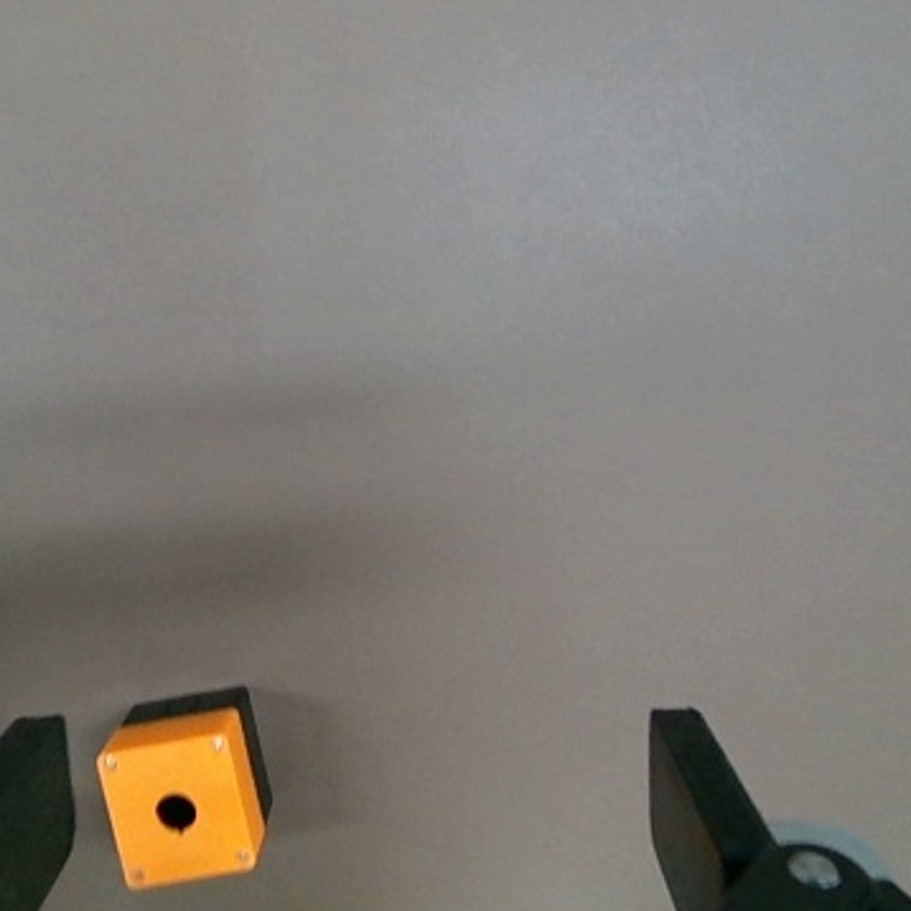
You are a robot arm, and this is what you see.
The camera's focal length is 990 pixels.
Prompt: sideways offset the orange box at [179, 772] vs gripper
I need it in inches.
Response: From here, 4.6 in left.

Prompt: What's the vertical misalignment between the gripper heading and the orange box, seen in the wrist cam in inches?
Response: About 7.6 in down.

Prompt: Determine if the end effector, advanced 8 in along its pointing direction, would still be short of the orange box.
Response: yep

